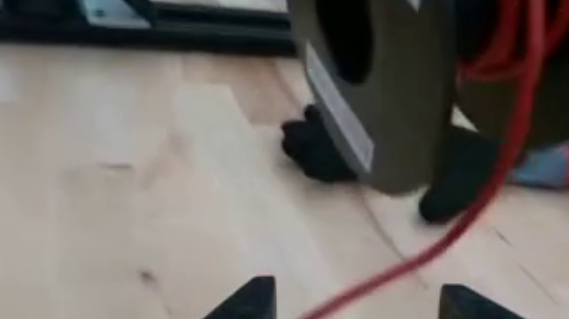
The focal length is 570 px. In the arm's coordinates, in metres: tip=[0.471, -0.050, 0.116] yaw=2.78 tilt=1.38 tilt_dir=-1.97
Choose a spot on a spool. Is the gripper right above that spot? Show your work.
Spool: at (394, 23)
Spot straight below the gripper: (363, 303)
Offset right in the picture ≈ -0.006 m (measured parallel to the ground, though from here the point appears right of the landing spot)
Offset up in the picture ≈ 0.003 m
Picture right, in the arm's axes = (cos(yaw), sin(yaw)) = (cos(2.78), sin(2.78)) = (-0.935, 0.354)
Picture up, in the arm's axes = (-sin(yaw), cos(yaw)) = (-0.354, -0.935)
Move = offset right × picture right + offset up × picture up = -0.006 × (-0.935, 0.354) + 0.003 × (-0.354, -0.935) = (0.005, -0.005) m
Goal = tip + move = (0.471, -0.050) + (0.005, -0.005) = (0.476, -0.055) m
Distance to move = √(0.005² + (-0.005)²) = 0.007 m
Lined up (within 0.02 m)? 0.007 < 0.02, so yes
